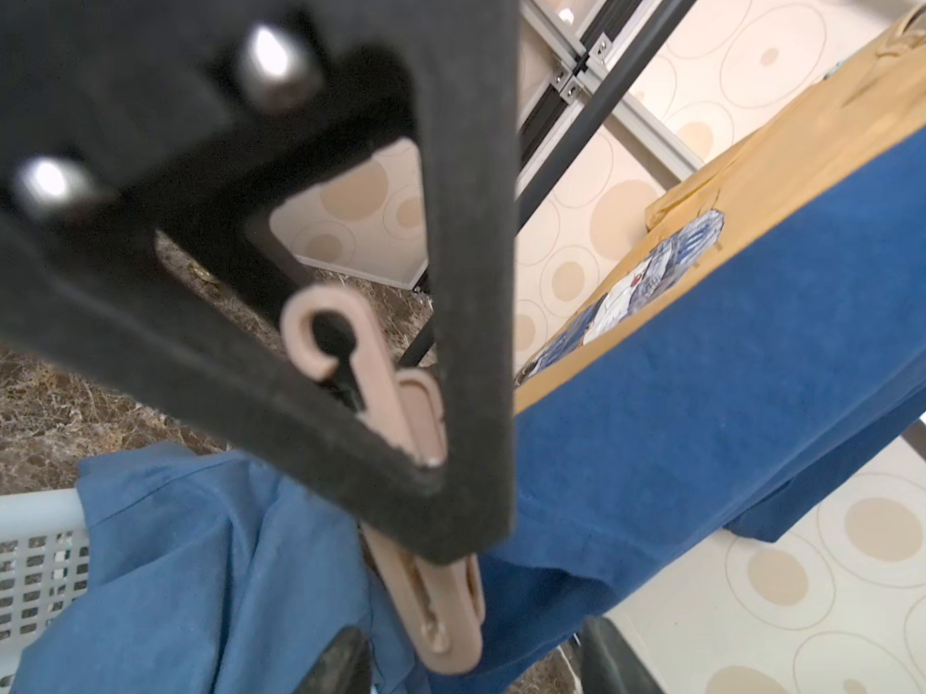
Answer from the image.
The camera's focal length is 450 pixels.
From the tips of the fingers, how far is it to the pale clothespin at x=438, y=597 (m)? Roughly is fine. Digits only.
0.02
